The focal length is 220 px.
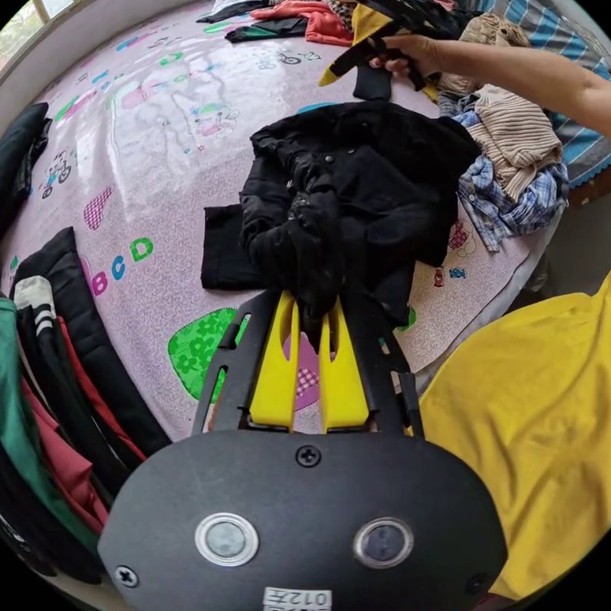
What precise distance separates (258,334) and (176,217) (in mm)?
298

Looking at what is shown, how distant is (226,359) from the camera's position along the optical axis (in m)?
0.081

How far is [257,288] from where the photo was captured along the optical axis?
0.959 ft

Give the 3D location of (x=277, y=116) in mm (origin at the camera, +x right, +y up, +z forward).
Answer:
(-51, 352, 320)

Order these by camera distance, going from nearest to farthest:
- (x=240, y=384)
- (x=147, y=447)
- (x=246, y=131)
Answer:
(x=240, y=384), (x=147, y=447), (x=246, y=131)

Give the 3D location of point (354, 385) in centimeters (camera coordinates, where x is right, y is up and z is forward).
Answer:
(1.7, -2.8, 7.4)

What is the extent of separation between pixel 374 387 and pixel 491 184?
51.3cm

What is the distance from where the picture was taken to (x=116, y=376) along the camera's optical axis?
0.245m

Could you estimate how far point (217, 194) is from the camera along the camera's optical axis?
0.296 m

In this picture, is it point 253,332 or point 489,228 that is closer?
point 253,332

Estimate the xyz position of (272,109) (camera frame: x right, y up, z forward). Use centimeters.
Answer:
(-6.4, 37.6, 32.0)

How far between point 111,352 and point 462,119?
0.822m

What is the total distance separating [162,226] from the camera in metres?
0.281

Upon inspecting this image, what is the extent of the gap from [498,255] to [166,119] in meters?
0.736

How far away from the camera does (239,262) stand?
0.951 ft

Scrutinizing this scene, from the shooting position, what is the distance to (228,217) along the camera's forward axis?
295 millimetres

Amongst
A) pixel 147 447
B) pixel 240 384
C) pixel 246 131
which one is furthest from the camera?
pixel 246 131

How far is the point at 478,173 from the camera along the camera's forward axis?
0.321 metres

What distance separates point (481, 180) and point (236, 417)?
53.7 centimetres

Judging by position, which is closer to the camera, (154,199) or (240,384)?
(240,384)

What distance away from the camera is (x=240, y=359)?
8.1 centimetres

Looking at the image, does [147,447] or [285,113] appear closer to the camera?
[147,447]

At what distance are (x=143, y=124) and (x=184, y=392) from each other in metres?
0.537
